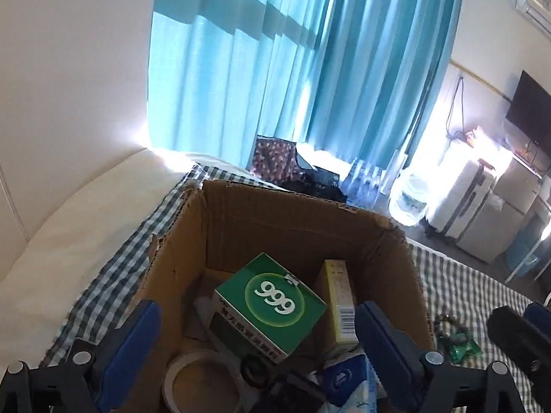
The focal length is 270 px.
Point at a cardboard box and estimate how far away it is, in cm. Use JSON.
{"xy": [266, 311], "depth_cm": 23.0}
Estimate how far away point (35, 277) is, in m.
0.279
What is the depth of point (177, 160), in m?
0.499
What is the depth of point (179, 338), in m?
0.263
